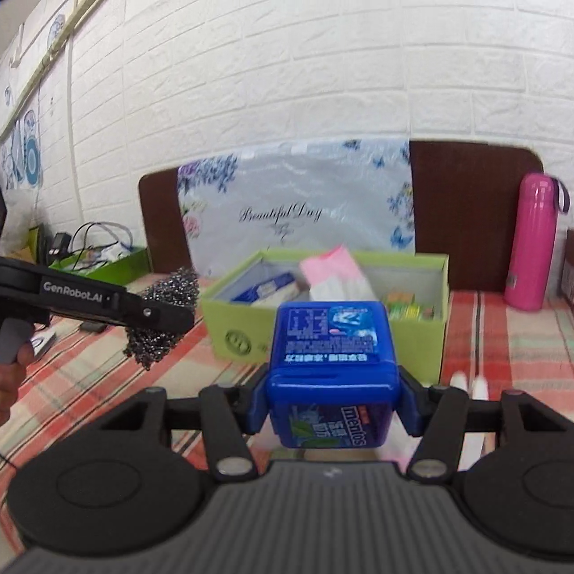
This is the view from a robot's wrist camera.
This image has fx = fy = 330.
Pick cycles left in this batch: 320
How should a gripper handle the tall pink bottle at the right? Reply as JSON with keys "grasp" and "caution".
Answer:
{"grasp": "close the jaws around the sides of the body, below the cap", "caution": "keep it upright and lift slowly, it may have liquid in it"}
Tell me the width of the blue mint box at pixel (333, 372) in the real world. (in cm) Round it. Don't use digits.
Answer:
Five centimetres.
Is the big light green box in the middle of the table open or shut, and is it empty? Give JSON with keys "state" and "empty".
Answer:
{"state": "open", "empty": false}
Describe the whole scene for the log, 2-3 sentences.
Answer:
A black gripper holds a blue Mentos container in front of a table with a striped and checked cloth, where an open green box of assorted items sits. At the left, another black gripper arm marked GenRobot.AI holds a dark, shiny, scrubber-like clump. Behind the table are a white brick-patterned wall, a dark brown panel partly covered by a floral-printed sheet, and a pink bottle on the right.
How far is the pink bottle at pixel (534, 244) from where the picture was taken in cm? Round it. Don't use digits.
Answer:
Forty centimetres.
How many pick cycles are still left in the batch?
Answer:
There are 320 pick cycles left in the batch.
